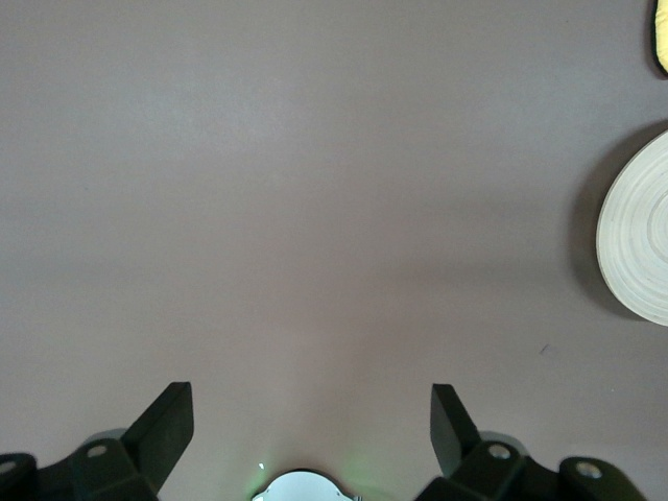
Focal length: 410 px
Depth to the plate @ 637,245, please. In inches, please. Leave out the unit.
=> 22.6
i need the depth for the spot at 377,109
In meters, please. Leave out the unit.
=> 0.557
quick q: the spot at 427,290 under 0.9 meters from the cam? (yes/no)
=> yes
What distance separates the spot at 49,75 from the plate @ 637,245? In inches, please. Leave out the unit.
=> 34.2
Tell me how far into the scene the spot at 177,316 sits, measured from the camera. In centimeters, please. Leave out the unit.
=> 65.0
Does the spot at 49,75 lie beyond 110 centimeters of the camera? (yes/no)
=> no
